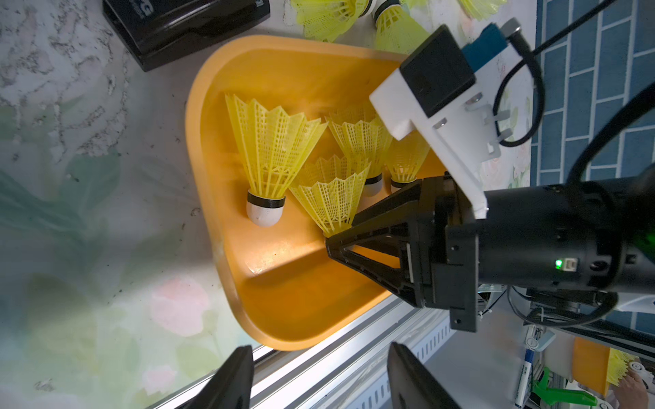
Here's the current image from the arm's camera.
axial distance tip to the neon shuttlecock located at x=276, y=138 (mm)	81
end effector tip to the black stapler distance (mm)	163
the neon shuttlecock located at x=276, y=138 lateral offset from jaws (mm)	left: 26
